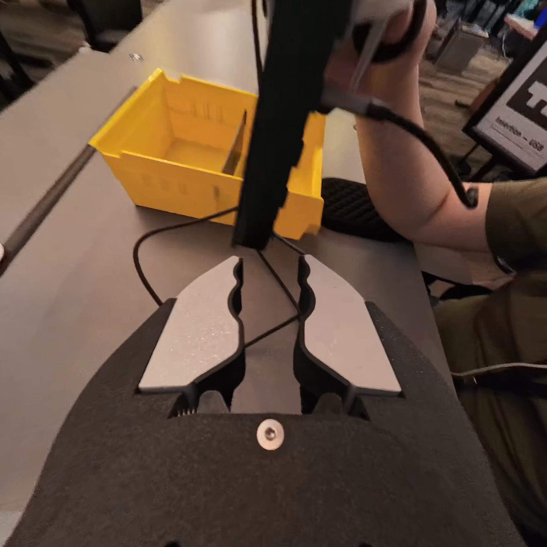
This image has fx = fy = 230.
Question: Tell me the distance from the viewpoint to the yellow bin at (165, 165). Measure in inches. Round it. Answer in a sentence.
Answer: Along the camera's viewing axis, the yellow bin at (165, 165) is 11in out.

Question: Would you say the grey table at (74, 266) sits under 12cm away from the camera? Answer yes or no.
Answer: no

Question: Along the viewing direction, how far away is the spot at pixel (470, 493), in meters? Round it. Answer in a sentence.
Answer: Looking through the camera, the spot at pixel (470, 493) is about 0.04m away.

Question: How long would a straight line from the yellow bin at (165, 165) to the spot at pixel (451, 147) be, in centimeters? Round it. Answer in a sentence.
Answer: The 3D distance between the yellow bin at (165, 165) and the spot at pixel (451, 147) comes to 274cm.

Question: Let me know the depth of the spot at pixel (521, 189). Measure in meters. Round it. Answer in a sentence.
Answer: Along the camera's viewing axis, the spot at pixel (521, 189) is 0.31m out.

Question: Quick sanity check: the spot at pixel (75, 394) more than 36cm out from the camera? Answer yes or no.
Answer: no

